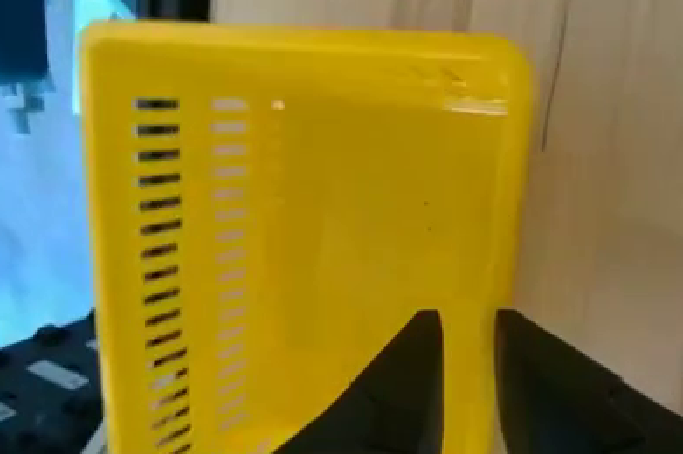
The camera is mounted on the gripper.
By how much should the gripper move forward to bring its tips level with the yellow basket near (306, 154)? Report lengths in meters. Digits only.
0.072

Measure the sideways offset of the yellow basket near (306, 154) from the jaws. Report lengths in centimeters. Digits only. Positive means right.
-4.6

